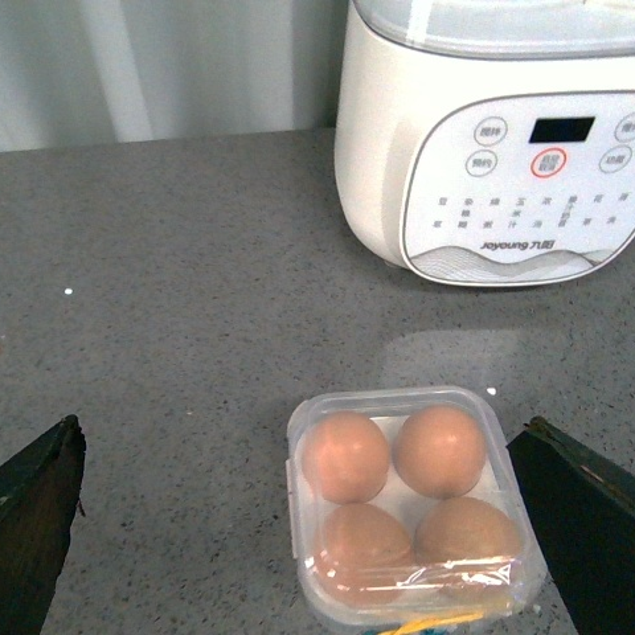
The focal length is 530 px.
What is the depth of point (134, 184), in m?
0.52
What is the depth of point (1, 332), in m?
0.39
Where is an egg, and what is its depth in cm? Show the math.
Pixel: (439, 443)
Edges: (393, 451), (486, 451)
Apparent size = 486 - 393 = 93 px
Real size ≈ 4.0 cm
Distance = focal length × real size / apparent size = 530 × 4.0 / 93 = 22.8 cm
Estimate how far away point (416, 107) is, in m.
0.29
